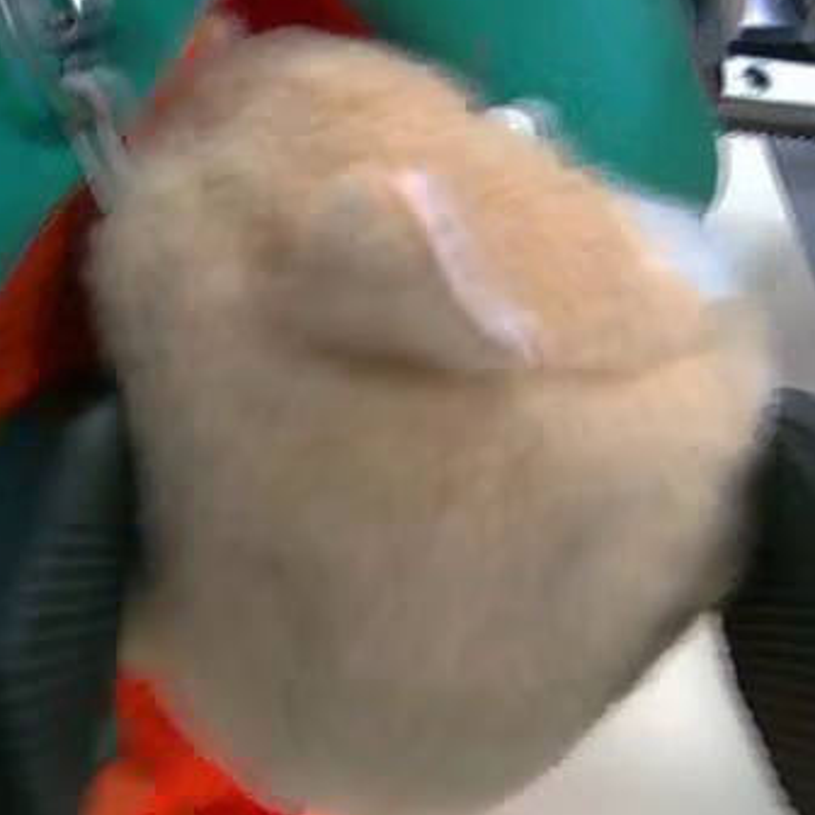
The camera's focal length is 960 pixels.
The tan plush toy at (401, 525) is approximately 56 mm in width.
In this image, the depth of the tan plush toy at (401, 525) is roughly 69 mm.
